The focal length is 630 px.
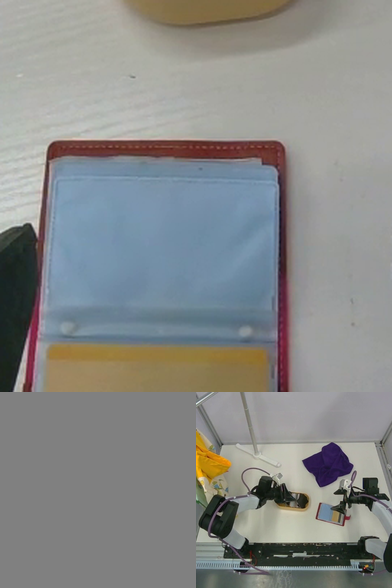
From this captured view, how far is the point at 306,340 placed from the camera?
0.254m

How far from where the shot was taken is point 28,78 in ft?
0.942

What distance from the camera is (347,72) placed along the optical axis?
11.11 inches

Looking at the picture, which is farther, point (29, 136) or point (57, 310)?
point (29, 136)

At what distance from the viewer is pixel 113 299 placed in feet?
0.822

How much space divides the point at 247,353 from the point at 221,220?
53 millimetres

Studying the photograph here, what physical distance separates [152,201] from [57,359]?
0.071 metres

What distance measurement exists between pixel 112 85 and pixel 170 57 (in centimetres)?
3.0

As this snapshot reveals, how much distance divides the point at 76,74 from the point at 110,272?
0.311 feet

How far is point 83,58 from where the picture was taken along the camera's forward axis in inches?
11.37

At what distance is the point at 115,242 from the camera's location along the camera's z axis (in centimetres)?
25.6

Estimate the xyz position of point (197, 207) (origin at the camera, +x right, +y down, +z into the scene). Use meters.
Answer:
(0.001, 0.005, 0.258)

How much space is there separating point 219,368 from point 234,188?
7.1 cm

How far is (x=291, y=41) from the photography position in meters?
0.287

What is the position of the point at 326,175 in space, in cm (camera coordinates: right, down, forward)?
(5.7, -0.9, 27.1)

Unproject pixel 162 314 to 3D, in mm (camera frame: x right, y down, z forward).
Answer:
(-13, 46, 248)

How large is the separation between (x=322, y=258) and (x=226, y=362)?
0.059 meters

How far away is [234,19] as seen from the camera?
29.1 centimetres

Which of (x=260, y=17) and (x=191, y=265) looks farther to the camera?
(x=260, y=17)

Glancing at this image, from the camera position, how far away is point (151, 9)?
0.274 metres

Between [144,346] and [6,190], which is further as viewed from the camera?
[6,190]
